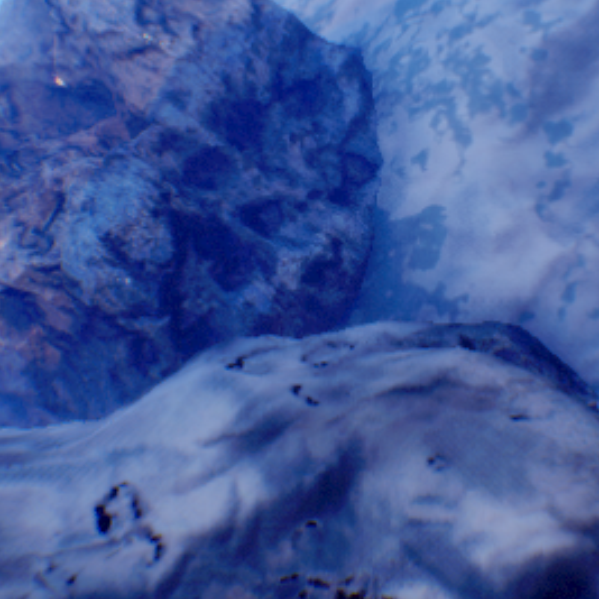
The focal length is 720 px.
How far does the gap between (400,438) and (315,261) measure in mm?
2684

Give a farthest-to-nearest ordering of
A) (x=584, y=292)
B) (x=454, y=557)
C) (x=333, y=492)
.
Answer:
(x=584, y=292), (x=333, y=492), (x=454, y=557)

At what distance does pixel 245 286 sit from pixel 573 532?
10.8 feet

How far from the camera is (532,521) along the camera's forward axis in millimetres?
2975

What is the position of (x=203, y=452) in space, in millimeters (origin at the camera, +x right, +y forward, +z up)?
(-423, 3570, -678)

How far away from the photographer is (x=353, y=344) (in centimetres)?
426

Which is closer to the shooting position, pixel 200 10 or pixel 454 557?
pixel 454 557

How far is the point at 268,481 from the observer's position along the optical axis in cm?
335

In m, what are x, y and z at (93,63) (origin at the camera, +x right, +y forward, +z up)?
(-1.87, 6.64, 2.21)

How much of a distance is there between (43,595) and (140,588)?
35cm

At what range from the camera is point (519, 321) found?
5.15 m

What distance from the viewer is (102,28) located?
243 inches

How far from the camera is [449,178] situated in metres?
5.85

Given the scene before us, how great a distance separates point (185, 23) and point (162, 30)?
0.22m

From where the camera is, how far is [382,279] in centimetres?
585

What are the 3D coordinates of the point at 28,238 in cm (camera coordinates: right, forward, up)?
(-206, 583, 52)

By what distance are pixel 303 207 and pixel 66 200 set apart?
187 cm

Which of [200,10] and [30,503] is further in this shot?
[200,10]

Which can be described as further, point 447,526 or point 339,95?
point 339,95

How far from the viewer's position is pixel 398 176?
20.2 feet

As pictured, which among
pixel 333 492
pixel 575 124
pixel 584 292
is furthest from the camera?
pixel 575 124

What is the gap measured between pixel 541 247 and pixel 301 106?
274cm

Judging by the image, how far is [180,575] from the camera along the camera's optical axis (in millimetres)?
3177
